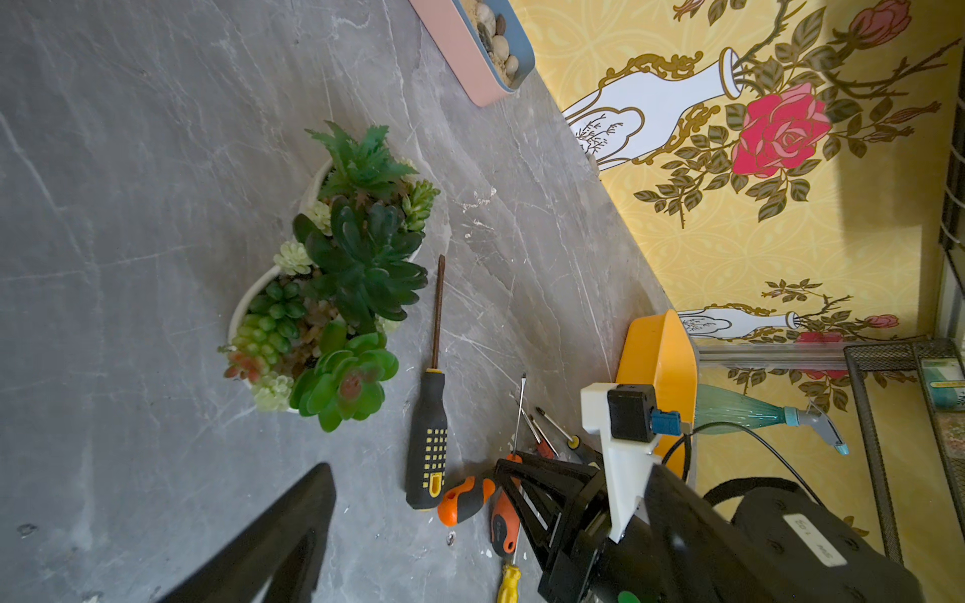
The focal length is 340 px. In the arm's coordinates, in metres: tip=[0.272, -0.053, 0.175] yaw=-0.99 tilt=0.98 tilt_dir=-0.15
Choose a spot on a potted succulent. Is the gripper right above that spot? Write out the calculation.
Potted succulent: pixel (313, 319)
Spot straight below the gripper: (323, 427)
Error right in the image ≈ -0.009 m
Error up in the image ≈ 0.054 m
Image right, in the arm's axes = (cos(yaw), sin(yaw)) = (cos(-0.99), sin(-0.99)) = (0.549, -0.836)
Image up, in the arm's axes = (-sin(yaw), cos(yaw)) = (0.836, 0.549)
Move = error right · image right + error up · image up = -0.009 · (0.549, -0.836) + 0.054 · (0.836, 0.549) = (0.040, 0.037) m
Target = tip + move = (0.272, -0.053) + (0.040, 0.037) = (0.312, -0.016) m
Length of the move = √(0.040² + 0.037²) = 0.054 m
Lined up (within 0.02 m)? 0.054 ≥ 0.02, so no
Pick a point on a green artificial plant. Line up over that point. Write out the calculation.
Green artificial plant: pixel (340, 392)
Spot straight below the gripper: (323, 427)
Error right in the image ≈ 0.003 m
Error up in the image ≈ 0.017 m
Image right, in the arm's axes = (cos(yaw), sin(yaw)) = (cos(-0.99), sin(-0.99)) = (0.549, -0.836)
Image up, in the arm's axes = (-sin(yaw), cos(yaw)) = (0.836, 0.549)
Move = error right · image right + error up · image up = 0.003 · (0.549, -0.836) + 0.017 · (0.836, 0.549) = (0.016, 0.007) m
Target = tip + move = (0.272, -0.053) + (0.016, 0.007) = (0.288, -0.046) m
Length of the move = √(0.016² + 0.007²) = 0.017 m
Lined up before the move (within 0.02 m)? 0.017 < 0.02, so yes
